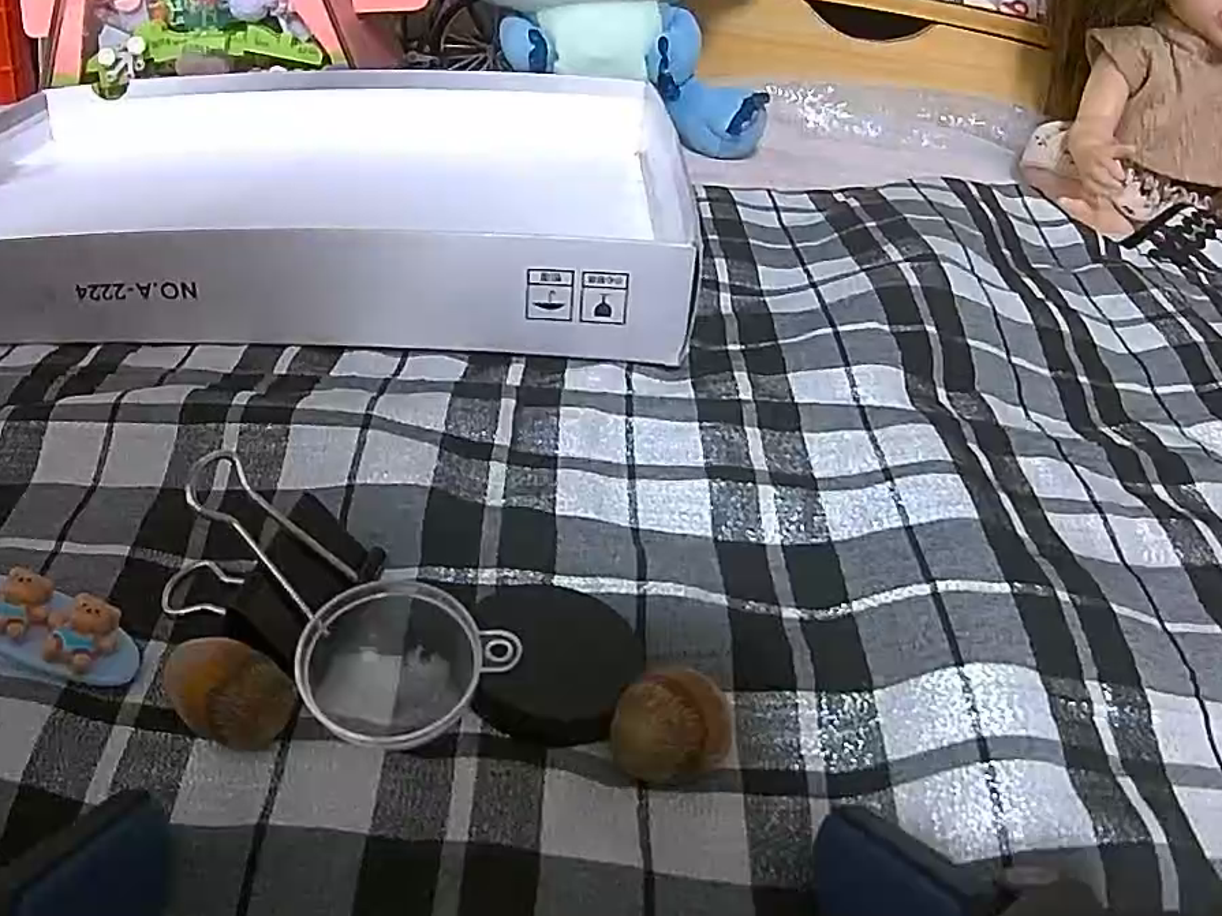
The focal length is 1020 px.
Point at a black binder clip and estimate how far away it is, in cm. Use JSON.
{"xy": [310, 560], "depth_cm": 19.3}
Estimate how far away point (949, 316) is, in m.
0.285
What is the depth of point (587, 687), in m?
0.173
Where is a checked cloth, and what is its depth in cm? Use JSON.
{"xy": [1144, 567], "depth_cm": 20.8}
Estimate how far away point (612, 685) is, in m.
0.174
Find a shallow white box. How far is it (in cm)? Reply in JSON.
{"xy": [523, 165], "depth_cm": 39.7}
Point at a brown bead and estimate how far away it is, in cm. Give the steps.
Pixel: (675, 721)
Opposite edges: (610, 740), (728, 708)
Size in pixels = √((728 − 610)² + (740 − 708)²) = 122 px
Actual size ≈ 2.0 cm
Depth = focal length × actual size / size in pixels = 1020 × 2.0 / 122 = 16.7 cm
